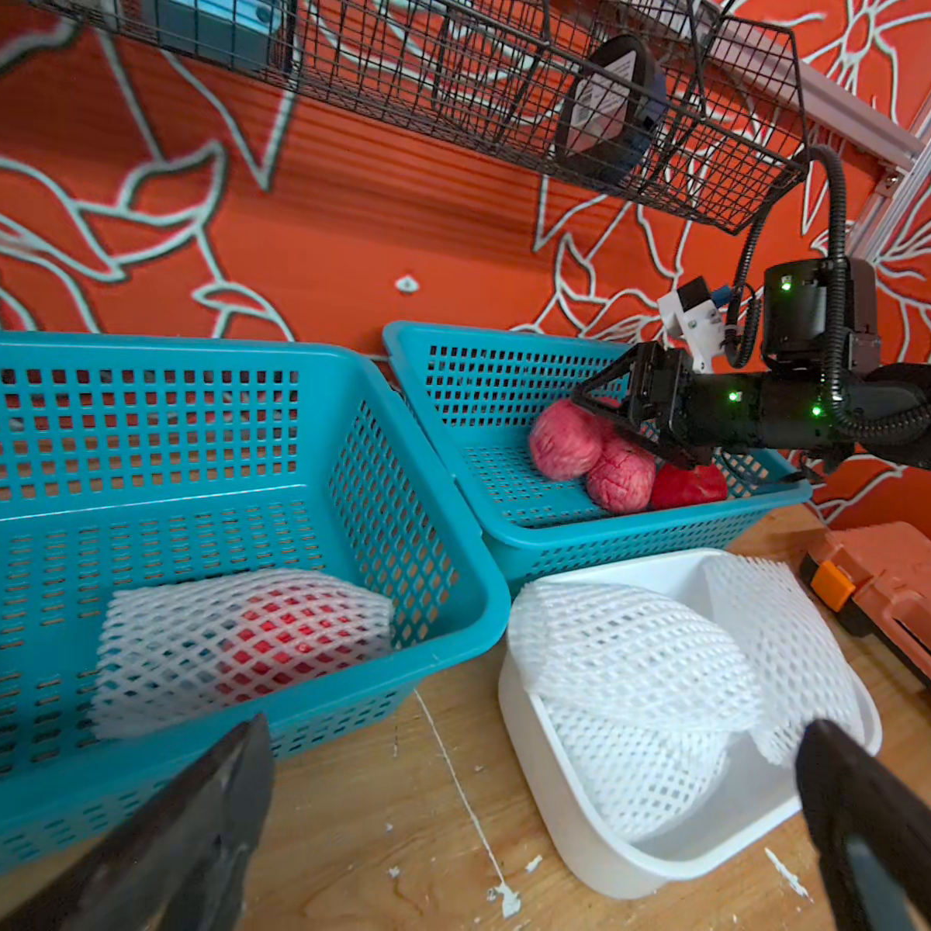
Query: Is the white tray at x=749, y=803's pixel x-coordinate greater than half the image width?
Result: yes
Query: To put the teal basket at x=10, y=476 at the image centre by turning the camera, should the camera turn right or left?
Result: left
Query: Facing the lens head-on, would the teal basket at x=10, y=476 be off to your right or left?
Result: right
